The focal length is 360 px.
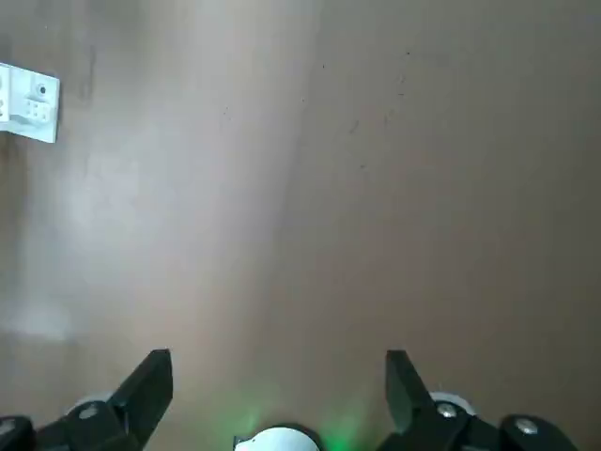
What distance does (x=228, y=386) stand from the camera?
671mm

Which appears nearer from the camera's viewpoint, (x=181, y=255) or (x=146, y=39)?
(x=146, y=39)

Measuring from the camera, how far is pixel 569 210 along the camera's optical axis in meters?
0.558

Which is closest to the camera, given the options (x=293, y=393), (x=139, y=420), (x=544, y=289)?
(x=139, y=420)

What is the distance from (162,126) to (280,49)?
0.214 meters

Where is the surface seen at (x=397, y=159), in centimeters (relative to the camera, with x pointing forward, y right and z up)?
(55.5, 14.7, 10.4)

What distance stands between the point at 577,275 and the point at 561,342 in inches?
4.76

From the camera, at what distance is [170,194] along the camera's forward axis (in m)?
0.589

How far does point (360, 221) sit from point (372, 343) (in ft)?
0.722

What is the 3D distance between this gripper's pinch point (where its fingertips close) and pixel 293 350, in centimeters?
51.7

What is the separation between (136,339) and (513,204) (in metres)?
0.680

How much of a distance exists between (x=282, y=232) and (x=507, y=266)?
1.212 ft

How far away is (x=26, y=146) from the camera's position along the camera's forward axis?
1.906 ft

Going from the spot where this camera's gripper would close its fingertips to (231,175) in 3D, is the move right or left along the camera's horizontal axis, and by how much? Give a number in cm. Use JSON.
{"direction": "left", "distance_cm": 10.3}

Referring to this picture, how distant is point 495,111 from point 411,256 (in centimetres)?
24.9

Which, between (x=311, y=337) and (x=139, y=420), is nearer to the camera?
(x=139, y=420)

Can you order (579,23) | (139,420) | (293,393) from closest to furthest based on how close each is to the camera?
(139,420)
(579,23)
(293,393)

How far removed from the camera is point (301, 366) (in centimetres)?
65.2

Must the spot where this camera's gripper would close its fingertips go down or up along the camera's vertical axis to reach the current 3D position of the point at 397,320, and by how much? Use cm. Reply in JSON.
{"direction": "down", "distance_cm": 10.5}

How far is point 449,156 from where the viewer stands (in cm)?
55.0

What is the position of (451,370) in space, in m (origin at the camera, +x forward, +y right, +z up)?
(0.637, 0.263, -0.253)

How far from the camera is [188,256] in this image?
61.3 cm

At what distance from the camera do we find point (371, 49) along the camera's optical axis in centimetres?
52.1

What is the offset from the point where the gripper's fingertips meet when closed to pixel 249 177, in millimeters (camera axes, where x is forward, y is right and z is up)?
(419, -74, 134)

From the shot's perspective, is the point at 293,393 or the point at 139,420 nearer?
the point at 139,420

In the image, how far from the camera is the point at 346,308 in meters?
0.620

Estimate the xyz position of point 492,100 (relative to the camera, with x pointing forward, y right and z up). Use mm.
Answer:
(527, 279, 186)
